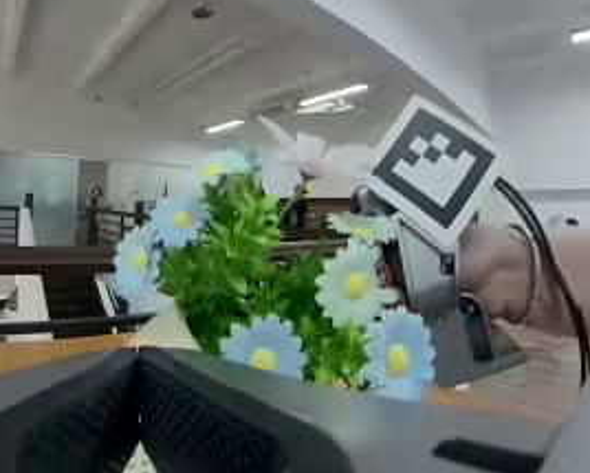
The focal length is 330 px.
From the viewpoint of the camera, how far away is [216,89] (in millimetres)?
5572

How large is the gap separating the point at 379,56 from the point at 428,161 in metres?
2.328

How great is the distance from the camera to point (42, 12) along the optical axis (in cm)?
282.6

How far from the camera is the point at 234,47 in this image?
4203 millimetres

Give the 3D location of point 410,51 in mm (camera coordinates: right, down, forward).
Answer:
(953, -1307, 2433)

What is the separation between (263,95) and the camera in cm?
581.9

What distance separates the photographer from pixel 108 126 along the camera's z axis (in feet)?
18.747

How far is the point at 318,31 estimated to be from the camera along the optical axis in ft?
5.871

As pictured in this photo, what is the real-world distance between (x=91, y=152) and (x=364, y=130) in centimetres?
521.1

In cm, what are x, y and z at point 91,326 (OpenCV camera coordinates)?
(-59.7, 30.7, 89.1)

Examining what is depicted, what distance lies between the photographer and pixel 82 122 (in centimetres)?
532.6

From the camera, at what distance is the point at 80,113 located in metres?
5.262

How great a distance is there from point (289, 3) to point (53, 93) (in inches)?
228.81

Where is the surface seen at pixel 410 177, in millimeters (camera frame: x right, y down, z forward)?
(68, -33, 206)

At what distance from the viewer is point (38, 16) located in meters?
2.881
